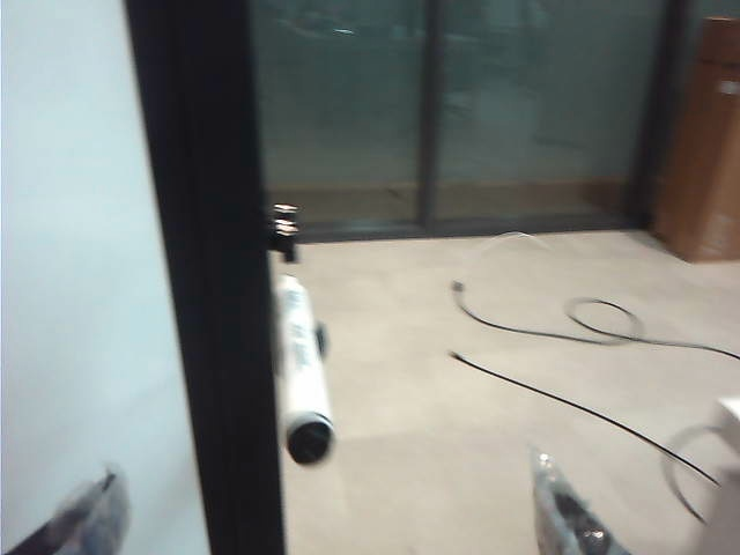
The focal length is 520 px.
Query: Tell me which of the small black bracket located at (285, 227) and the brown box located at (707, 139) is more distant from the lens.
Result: Of the small black bracket located at (285, 227) and the brown box located at (707, 139), the more distant from the viewpoint is the brown box.
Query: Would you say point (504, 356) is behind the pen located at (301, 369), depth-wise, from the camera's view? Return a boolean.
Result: True
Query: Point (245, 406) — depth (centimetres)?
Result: From the viewpoint of this photo, point (245, 406) is 20.9 cm away.
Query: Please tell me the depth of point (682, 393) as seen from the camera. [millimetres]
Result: From the lens, point (682, 393) is about 1518 mm away.
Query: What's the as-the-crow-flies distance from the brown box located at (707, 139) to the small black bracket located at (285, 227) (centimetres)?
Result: The Euclidean distance from the brown box located at (707, 139) to the small black bracket located at (285, 227) measures 237.6 cm.
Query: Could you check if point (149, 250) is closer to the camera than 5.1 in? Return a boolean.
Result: False
